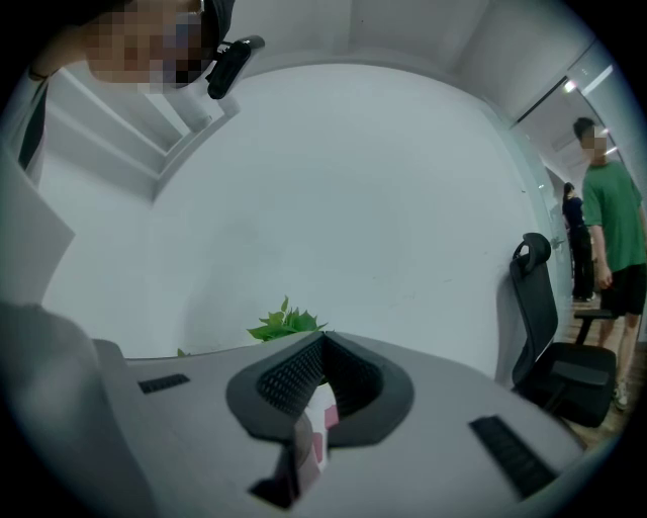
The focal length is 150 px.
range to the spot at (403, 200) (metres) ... 0.507
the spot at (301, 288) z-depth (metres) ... 0.467
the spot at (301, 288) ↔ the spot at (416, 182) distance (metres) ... 0.588
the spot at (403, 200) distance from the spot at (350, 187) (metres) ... 0.205
